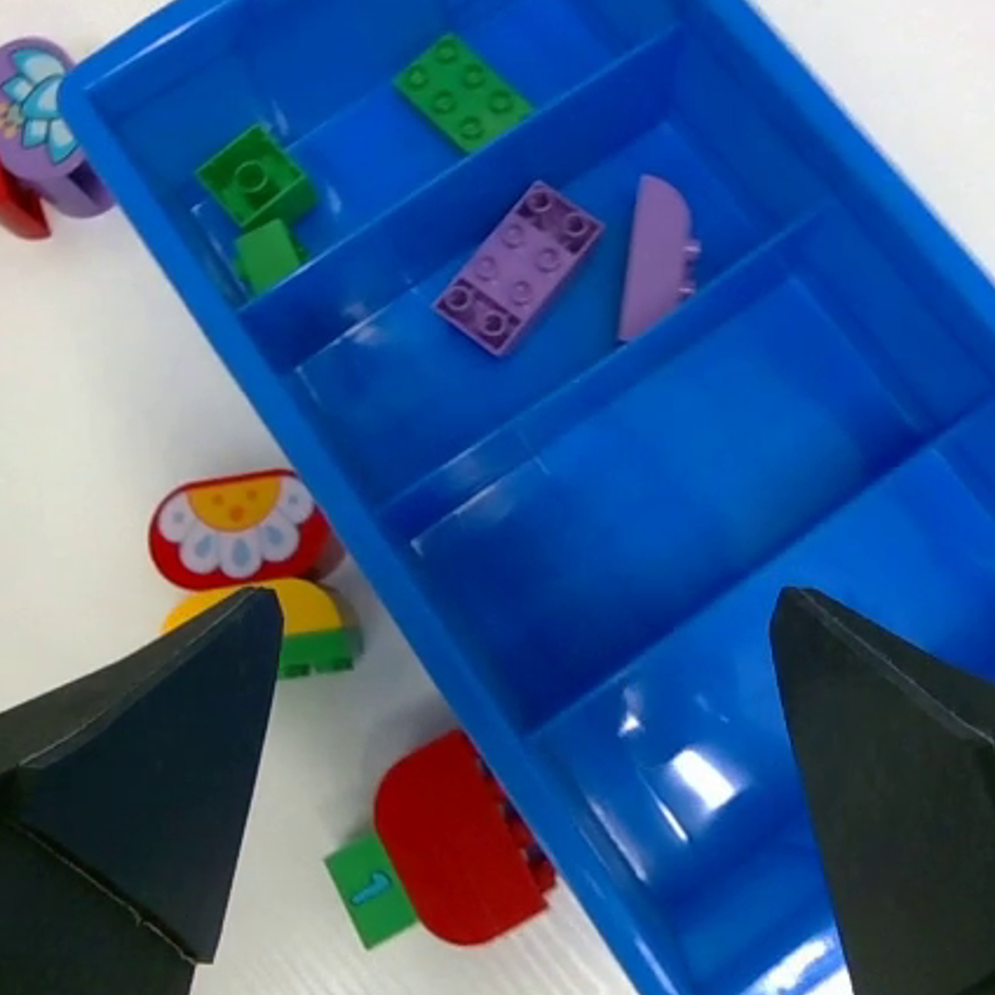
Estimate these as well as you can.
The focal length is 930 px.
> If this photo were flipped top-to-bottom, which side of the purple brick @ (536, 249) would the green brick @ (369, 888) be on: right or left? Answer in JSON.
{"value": "left"}
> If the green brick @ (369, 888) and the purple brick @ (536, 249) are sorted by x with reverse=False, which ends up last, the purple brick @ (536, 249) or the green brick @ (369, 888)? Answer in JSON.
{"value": "the purple brick"}
